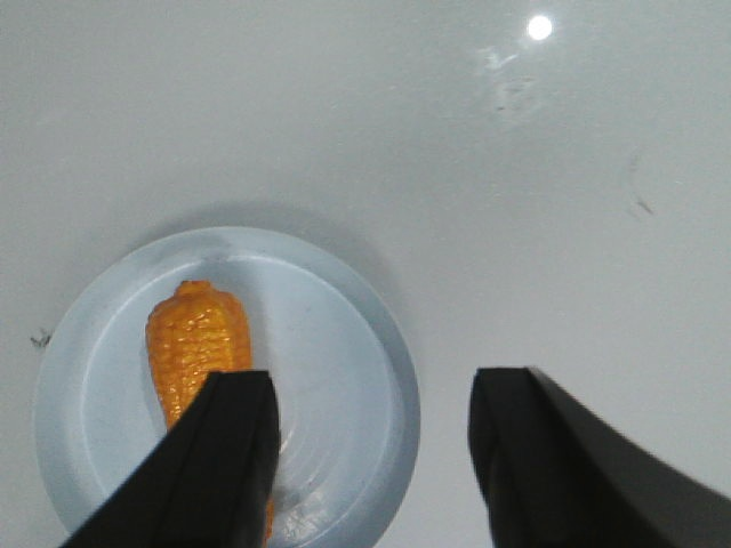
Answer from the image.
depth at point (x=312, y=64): 28.5 centimeters
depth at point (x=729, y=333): 29.6 centimeters
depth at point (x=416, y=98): 28.7 centimeters
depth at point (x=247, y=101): 28.4 centimeters
